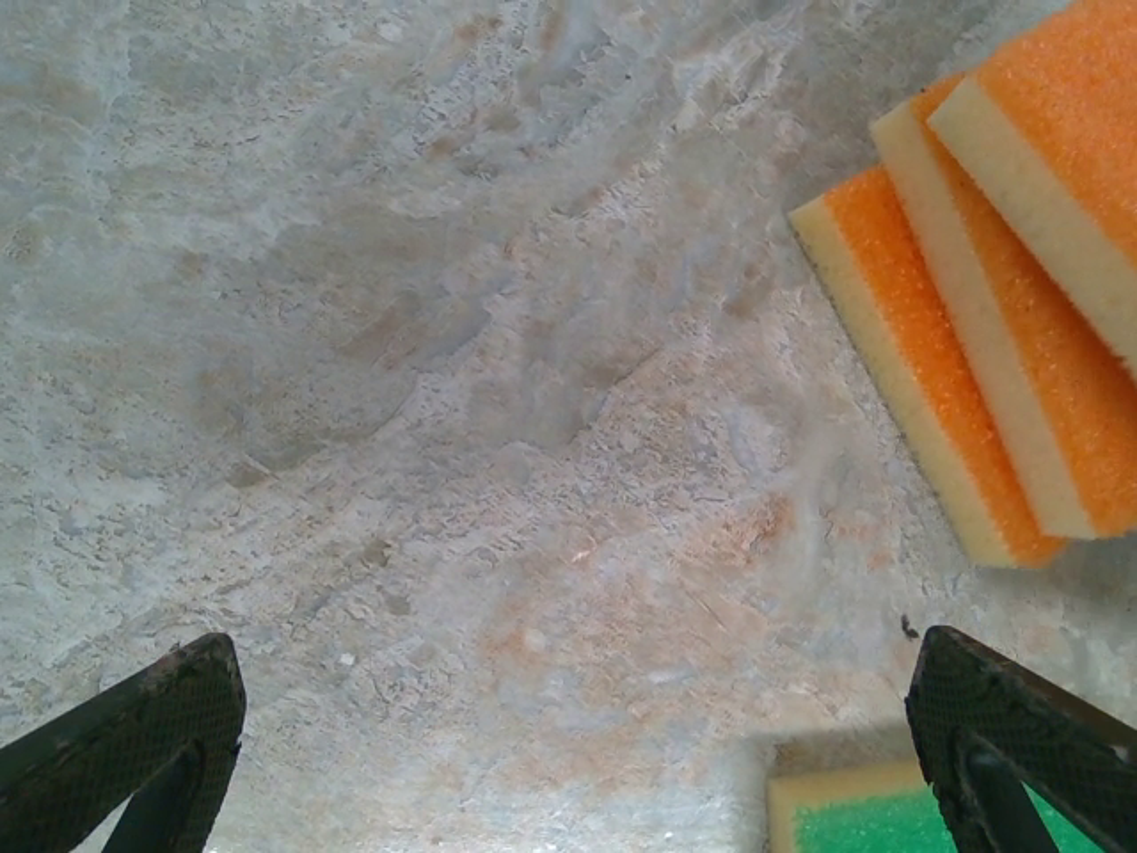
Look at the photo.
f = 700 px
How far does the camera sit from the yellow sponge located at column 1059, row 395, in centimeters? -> About 16.9 cm from the camera.
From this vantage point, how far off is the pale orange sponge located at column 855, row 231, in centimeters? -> It's about 18.1 cm away.
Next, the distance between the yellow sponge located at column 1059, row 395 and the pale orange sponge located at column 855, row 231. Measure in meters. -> Just about 0.064 m.
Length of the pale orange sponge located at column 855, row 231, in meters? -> Estimated 0.115 m.
